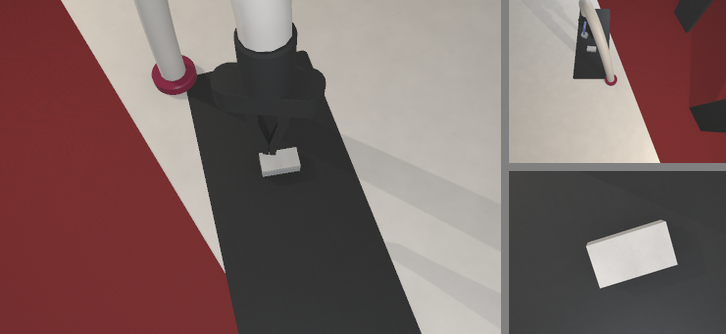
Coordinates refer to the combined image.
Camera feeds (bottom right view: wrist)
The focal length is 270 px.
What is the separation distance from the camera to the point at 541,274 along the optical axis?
0.24 metres

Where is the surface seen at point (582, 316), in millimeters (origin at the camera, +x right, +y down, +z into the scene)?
(-33, 59, 253)

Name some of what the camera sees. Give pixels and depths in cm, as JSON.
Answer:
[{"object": "block", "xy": [631, 253], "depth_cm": 22.2}]

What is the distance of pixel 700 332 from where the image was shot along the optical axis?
261mm

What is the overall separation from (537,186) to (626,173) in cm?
7.8

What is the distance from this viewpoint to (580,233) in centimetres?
23.9

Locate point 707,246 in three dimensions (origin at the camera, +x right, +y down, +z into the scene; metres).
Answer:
(0.081, -0.006, 0.246)

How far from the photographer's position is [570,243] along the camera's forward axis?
240 mm

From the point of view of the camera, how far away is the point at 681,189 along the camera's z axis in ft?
0.77

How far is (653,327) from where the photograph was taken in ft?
0.85

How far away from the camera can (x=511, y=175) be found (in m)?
0.23

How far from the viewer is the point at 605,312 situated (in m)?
0.25
